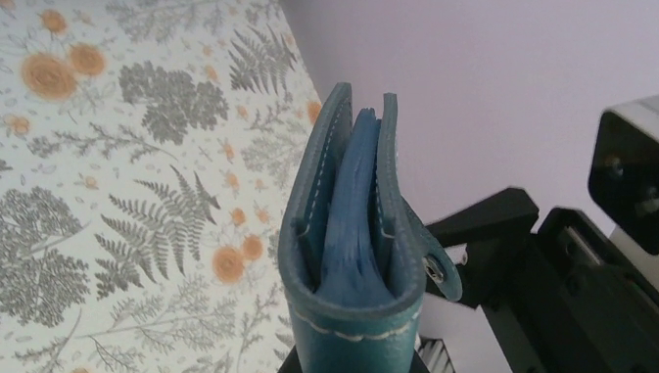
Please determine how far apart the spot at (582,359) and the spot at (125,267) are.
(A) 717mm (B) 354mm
B

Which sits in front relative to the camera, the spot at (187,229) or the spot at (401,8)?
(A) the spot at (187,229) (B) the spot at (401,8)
A

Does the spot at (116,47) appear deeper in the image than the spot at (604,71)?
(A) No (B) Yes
A

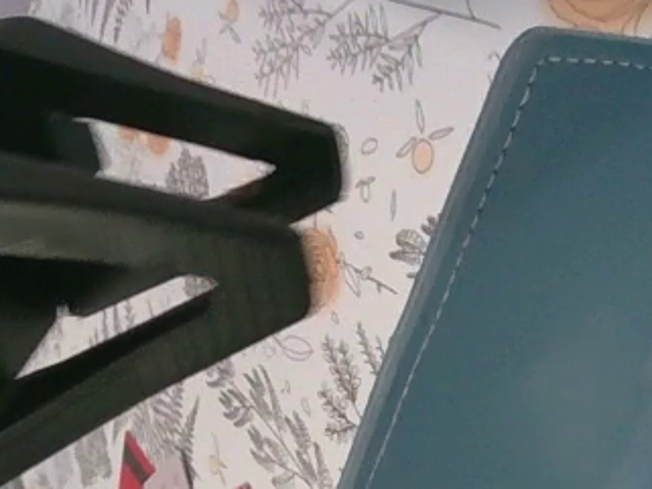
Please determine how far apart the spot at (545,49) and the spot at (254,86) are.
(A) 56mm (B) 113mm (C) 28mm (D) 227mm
D

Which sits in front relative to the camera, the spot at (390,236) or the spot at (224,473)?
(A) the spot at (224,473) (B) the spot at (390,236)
B

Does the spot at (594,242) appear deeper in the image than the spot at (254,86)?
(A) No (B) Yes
A

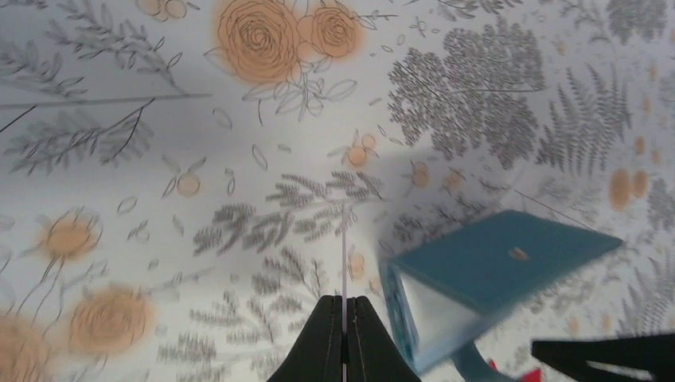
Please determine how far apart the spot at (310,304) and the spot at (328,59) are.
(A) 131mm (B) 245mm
A

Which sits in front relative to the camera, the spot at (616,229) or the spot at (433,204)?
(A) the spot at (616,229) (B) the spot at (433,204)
B

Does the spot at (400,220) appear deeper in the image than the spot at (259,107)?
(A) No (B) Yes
B

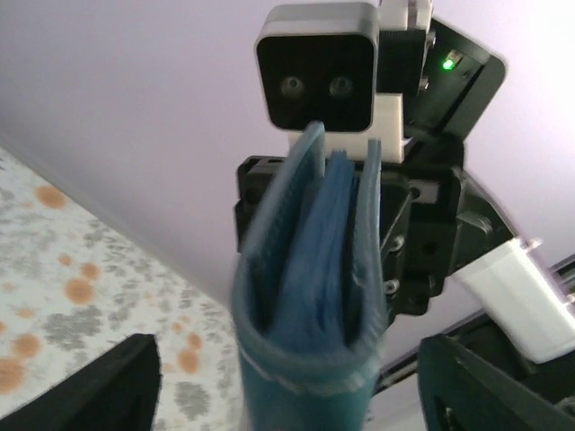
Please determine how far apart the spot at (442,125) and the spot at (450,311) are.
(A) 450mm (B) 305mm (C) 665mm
C

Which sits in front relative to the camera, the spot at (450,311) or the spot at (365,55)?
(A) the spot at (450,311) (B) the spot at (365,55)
B

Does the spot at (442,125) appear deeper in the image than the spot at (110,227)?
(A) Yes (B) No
B

